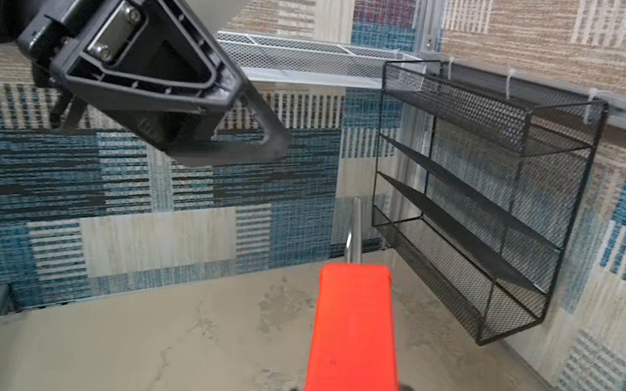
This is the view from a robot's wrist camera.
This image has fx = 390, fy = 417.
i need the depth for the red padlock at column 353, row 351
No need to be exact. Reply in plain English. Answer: The range from the camera to the red padlock at column 353, row 351 is 86 mm.
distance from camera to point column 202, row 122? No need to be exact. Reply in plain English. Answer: The distance between the lens and point column 202, row 122 is 240 mm.
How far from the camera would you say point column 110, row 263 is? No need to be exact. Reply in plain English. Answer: The distance between the lens and point column 110, row 263 is 731 mm.
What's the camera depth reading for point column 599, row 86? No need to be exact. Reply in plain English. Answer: The scene depth at point column 599, row 86 is 460 mm.
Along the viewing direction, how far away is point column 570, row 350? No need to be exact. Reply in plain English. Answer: The camera is separated from point column 570, row 350 by 522 mm.
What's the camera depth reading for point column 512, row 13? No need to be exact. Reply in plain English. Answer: The camera is separated from point column 512, row 13 by 568 mm.
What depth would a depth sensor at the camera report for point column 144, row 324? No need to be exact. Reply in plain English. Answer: Point column 144, row 324 has a depth from the camera of 619 mm.
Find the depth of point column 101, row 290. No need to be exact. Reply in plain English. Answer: The scene depth at point column 101, row 290 is 743 mm.
